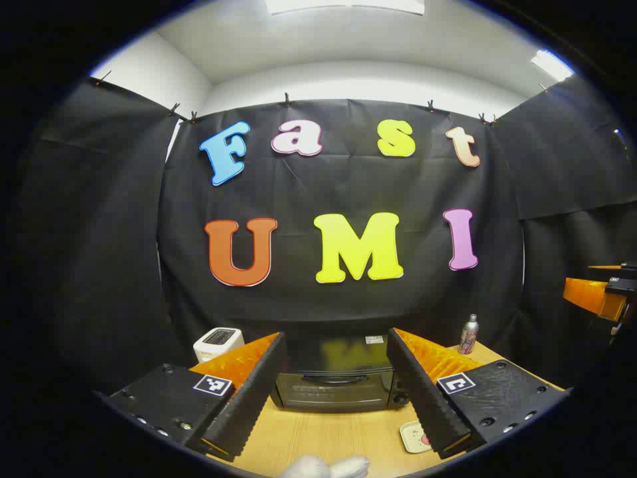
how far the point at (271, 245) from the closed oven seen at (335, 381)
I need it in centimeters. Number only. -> 56.9
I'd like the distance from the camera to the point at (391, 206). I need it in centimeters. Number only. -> 80.4
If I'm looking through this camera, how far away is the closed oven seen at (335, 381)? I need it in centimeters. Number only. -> 32.3
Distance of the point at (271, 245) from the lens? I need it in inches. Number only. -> 30.4
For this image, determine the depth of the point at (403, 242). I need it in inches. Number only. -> 30.4
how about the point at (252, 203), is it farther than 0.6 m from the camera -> yes
